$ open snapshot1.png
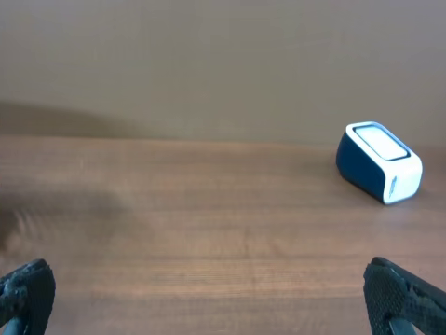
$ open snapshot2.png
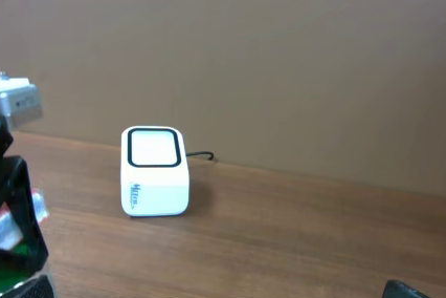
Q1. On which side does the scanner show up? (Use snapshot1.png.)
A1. right

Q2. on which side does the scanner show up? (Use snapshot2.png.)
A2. left

